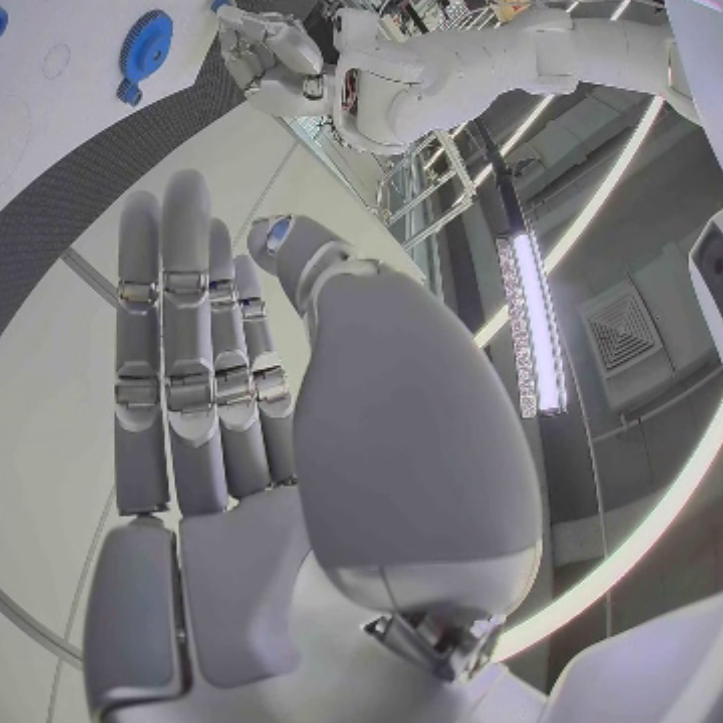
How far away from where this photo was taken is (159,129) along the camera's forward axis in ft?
0.864

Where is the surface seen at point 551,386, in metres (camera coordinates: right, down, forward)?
(0.402, 0.051, 0.506)

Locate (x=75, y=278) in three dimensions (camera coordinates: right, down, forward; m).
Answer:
(-1.051, -0.219, 0.611)

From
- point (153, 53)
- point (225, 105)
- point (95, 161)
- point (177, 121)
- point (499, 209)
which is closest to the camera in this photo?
point (153, 53)

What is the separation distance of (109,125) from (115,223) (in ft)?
3.082

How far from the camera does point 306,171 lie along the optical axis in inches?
40.50

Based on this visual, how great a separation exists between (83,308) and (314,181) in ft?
3.447

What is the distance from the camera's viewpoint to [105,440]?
2.580 feet

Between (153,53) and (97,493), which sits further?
(97,493)

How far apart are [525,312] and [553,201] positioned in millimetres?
2028

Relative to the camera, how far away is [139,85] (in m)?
0.157

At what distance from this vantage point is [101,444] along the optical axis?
2.544 ft

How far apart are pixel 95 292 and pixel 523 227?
1.398m

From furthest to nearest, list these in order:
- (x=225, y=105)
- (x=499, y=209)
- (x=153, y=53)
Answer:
(x=499, y=209)
(x=225, y=105)
(x=153, y=53)

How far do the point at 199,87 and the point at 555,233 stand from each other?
2.368m

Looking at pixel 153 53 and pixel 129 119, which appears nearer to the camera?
pixel 153 53

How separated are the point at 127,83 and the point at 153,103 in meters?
0.097

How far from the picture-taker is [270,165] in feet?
3.136

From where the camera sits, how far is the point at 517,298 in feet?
1.881

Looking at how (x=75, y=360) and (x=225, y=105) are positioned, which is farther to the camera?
(x=75, y=360)

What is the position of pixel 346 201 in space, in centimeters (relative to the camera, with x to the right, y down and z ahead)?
(-5.6, -57.1, 112.2)

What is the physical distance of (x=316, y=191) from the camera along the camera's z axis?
3.476ft

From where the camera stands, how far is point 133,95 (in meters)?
0.142
